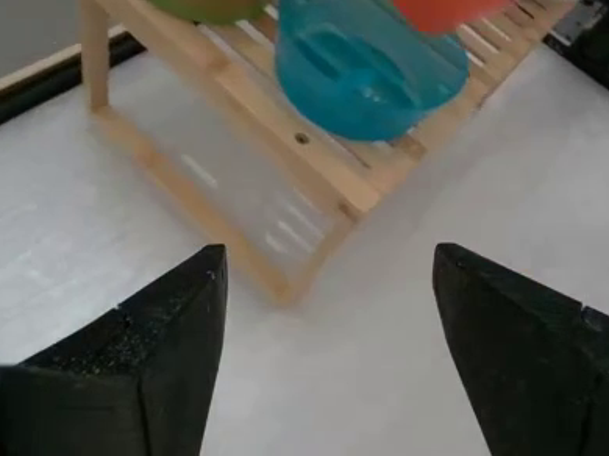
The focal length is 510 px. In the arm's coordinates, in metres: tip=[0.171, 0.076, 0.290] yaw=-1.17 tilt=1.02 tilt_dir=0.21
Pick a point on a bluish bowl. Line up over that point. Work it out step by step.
Bluish bowl: pixel (383, 81)
Where the gripper would land: below the picture
Error right in the picture ≈ 0.071 m
Error up in the picture ≈ 0.164 m
Picture right, in the arm's axes = (cos(yaw), sin(yaw)) = (cos(-1.17), sin(-1.17)) = (0.390, -0.921)
Picture up, in the arm's axes = (-sin(yaw), cos(yaw)) = (0.921, 0.390)
Move = error right × picture right + error up × picture up = 0.071 × (0.390, -0.921) + 0.164 × (0.921, 0.390) = (0.179, -0.001) m
Target = tip + move = (0.171, 0.076) + (0.179, -0.001) = (0.350, 0.075) m
Distance to move = √(0.179² + (-0.001)²) = 0.179 m
Already lined up (within 0.02 m)? 0.179 ≥ 0.02, so no
